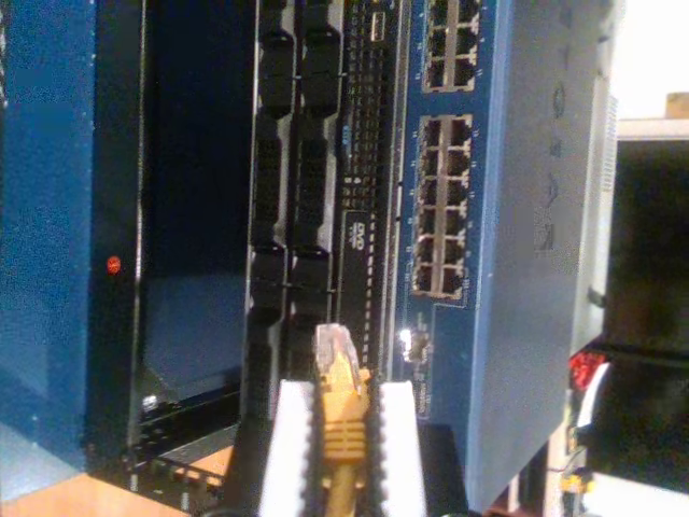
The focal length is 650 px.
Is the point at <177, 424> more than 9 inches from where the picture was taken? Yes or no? yes
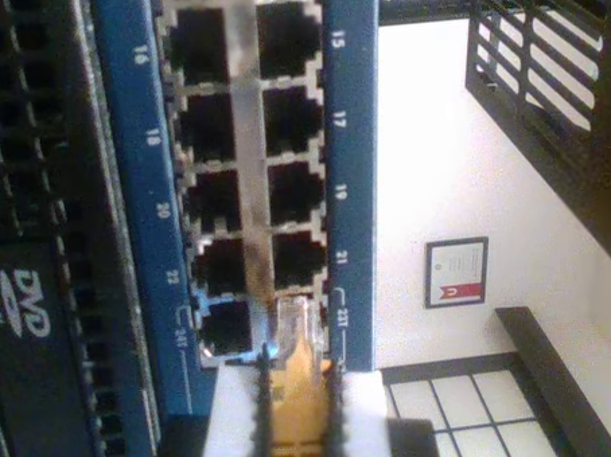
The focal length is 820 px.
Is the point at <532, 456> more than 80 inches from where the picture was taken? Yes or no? yes
